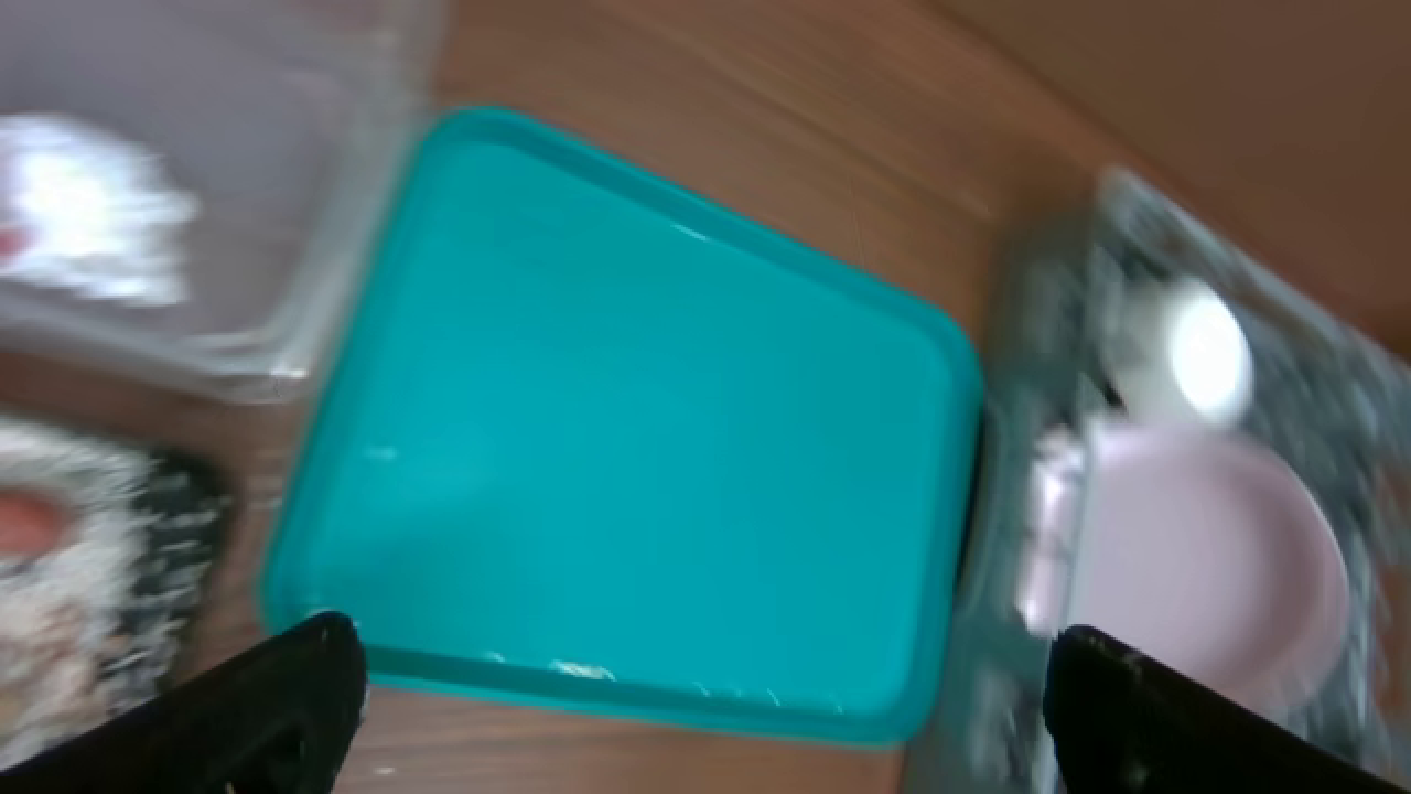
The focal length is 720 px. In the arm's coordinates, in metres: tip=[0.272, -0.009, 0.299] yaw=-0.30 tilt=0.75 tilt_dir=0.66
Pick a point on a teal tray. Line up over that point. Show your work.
Teal tray: pixel (625, 519)
Where the gripper would land: (419, 532)
Error right in the image ≈ 0.112 m
Error up in the image ≈ 0.006 m
Image right, in the arm's axes = (cos(yaw), sin(yaw)) = (cos(-0.30), sin(-0.30)) = (0.955, -0.296)
Image up, in the arm's axes = (-sin(yaw), cos(yaw)) = (0.296, 0.955)
Move = error right · image right + error up · image up = 0.112 · (0.955, -0.296) + 0.006 · (0.296, 0.955) = (0.109, -0.027) m
Target = tip + move = (0.272, -0.009) + (0.109, -0.027) = (0.381, -0.036) m
Length of the move = √(0.109² + (-0.027)²) = 0.112 m
Lined up to begin with (within 0.02 m)? 0.112 ≥ 0.02, so no
